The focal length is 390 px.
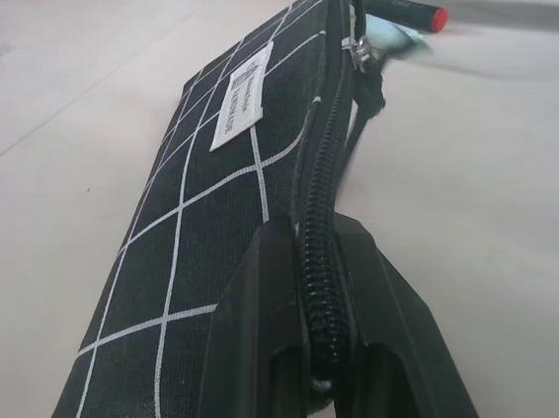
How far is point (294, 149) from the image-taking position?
0.344ft

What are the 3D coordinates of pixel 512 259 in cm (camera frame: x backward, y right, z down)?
(-15.7, 9.4, 2.0)

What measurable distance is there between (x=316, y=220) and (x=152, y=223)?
94 millimetres

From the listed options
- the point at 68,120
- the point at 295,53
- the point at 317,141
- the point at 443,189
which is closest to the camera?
the point at 317,141

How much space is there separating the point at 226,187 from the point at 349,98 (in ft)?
0.158

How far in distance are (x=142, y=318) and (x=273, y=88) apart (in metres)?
0.091

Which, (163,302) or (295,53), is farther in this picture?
(295,53)

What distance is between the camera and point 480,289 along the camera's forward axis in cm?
14.8

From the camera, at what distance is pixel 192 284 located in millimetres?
112

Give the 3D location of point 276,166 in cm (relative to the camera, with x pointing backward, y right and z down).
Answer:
(-11.1, -0.1, -1.2)

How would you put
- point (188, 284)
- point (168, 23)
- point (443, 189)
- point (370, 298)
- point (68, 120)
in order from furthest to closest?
point (168, 23), point (68, 120), point (443, 189), point (188, 284), point (370, 298)

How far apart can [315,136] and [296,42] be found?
0.237 feet

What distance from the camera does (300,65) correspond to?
133mm

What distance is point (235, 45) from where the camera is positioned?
21.8 centimetres

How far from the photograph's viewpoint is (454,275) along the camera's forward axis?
0.503 ft

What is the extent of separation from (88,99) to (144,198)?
6.75 inches

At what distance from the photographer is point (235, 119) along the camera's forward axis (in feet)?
0.497

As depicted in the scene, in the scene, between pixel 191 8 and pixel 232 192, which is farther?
pixel 191 8

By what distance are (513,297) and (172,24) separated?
1.277ft

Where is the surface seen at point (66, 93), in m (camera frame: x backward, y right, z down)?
(-0.309, -0.173, -0.095)

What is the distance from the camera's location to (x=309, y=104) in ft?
0.356

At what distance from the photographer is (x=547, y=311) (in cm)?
14.1

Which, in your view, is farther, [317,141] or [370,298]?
[317,141]
